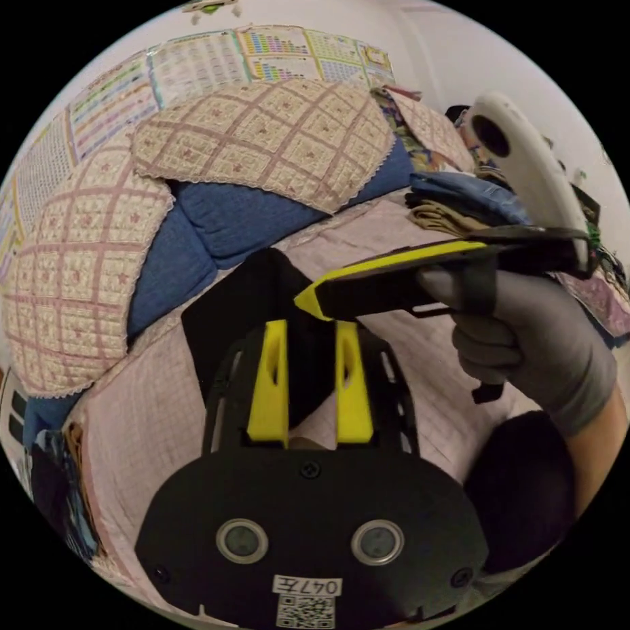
In this picture, how far from the camera is the point at 381,242 in cm? Return JSON.
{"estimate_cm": 59.0}

Between the point at 421,382 and the point at 369,162, how far is it in cm? Return JSON.
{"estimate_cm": 97.2}

Check whether the distance from the camera to the point at 369,162 exceeds 200 centimetres. Return JSON.
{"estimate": false}

closest to cam between the point at 286,209 and the point at 421,382? Return JSON.
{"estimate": "point at 421,382"}

am i right that the point at 383,189 is further from camera than the point at 422,403
Return JSON.
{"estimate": true}

